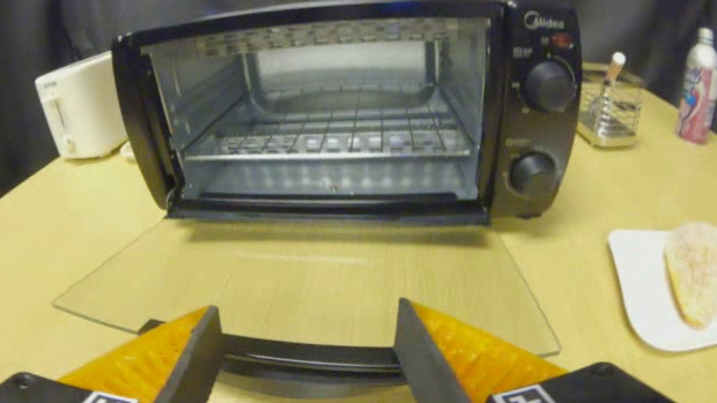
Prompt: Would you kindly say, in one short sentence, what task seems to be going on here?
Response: The gripper seems to be opening or closing the door of a toaster oven.

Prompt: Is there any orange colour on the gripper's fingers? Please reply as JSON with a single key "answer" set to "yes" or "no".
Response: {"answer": "yes"}

Prompt: distance from camera to the surface at (44, 254)?
Response: 0.287 m.

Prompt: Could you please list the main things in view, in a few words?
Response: Toaster oven, white appliance, wire holder, spray can, plate with bread-like food, gripper

Prompt: ok so the surface at (84, 352) and the surface at (493, 401), which one is further away from the camera in this shot
Response: The surface at (84, 352).

